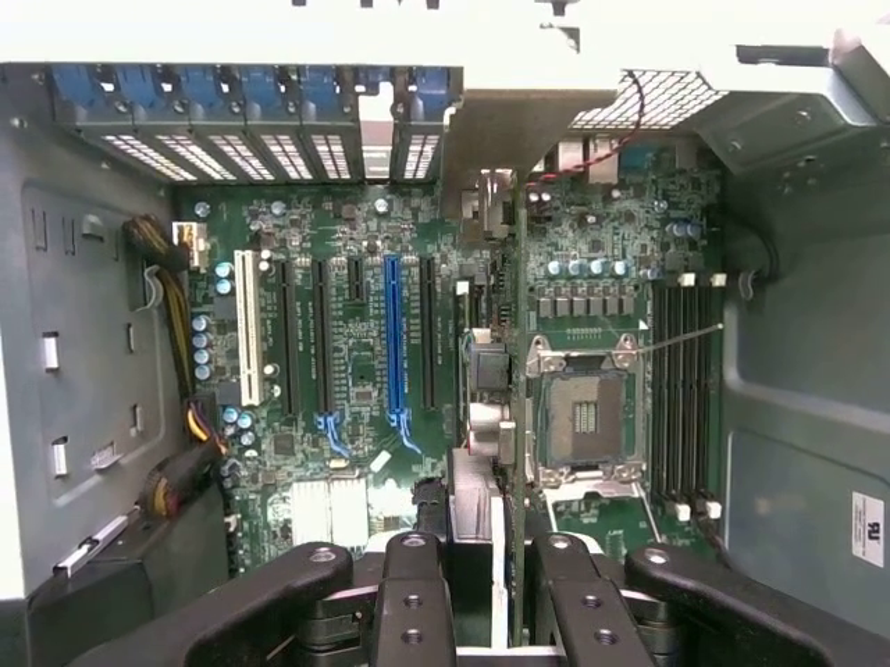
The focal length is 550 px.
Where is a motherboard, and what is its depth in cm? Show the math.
Pixel: (348, 305)
Edges: (200, 389), (646, 351)
Size in the image = sqrt((646 - 200)**2 + (389 - 351)**2) = 448 px
Actual size ~ 26.5 cm
Distance from the camera = focal length * actual size / size in the image = 550 * 26.5 / 448 = 32.5 cm
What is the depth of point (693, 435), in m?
0.35
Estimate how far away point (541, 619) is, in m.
0.10
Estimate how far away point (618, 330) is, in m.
0.34
